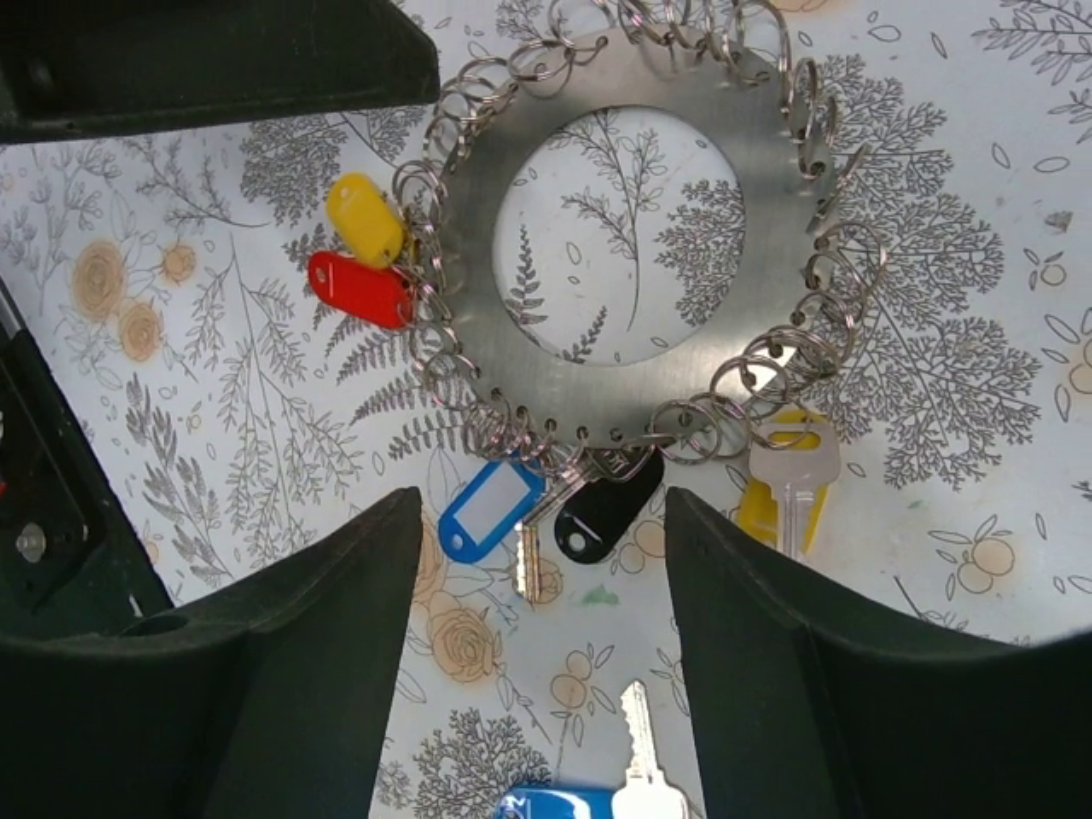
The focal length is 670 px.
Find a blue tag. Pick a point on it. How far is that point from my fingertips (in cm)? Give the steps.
Where the fingertips would meet: pixel (540, 503), depth ≈ 14.9 cm
Blue tag: pixel (502, 493), depth ≈ 23.4 cm
Forward = object depth - fingertip depth = 23.4 - 14.9 = 8.5 cm
Right of the fingertips ≈ -1.4 cm
Down from the fingertips ≈ 0.8 cm
Distance = √(forward² + right² + down²) = √(8.5² + (-1.4)² + 0.8²) = 8.7 cm
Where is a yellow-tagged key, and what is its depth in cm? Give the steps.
Position in the image: (359, 209)
Edges: (341, 237), (388, 206)
Size in the image = √((388 - 341)² + (237 - 206)²) = 56 px
Real size ≈ 2.3 cm
Distance from the camera = focal length · real size / size in the image = 670 · 2.3 / 56 = 27.5 cm
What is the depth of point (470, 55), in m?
0.247
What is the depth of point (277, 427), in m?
0.279
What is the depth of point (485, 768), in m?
0.239
